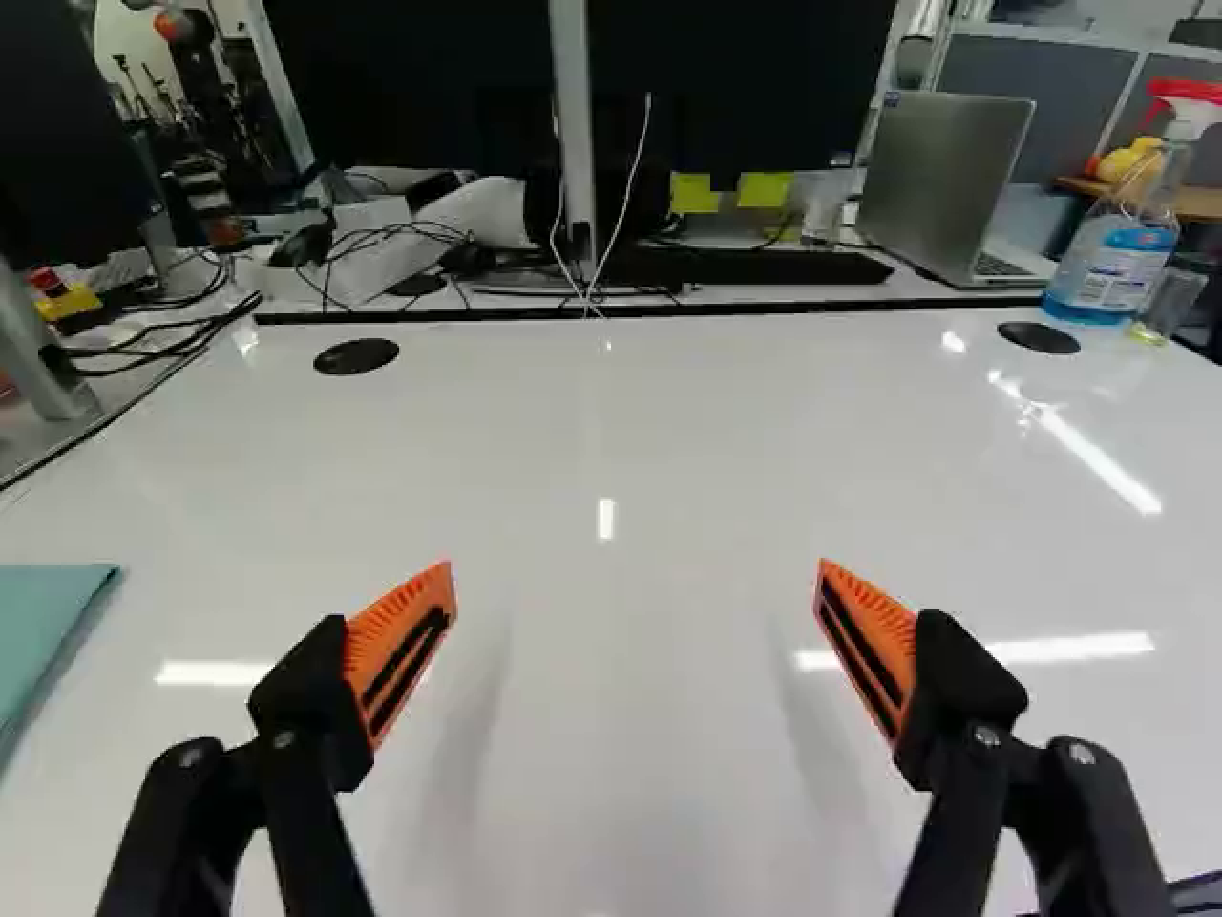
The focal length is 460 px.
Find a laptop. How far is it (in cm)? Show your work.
Pixel: (969, 184)
Edge pixels: (949, 94), (949, 283)
Size in the image = 283 - 94 = 189 px
Real size: about 25.4 cm
Depth = focal length * real size / size in the image = 460 * 25.4 / 189 = 61.8 cm
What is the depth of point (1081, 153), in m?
2.253
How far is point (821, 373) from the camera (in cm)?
49.3
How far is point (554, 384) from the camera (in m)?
0.470
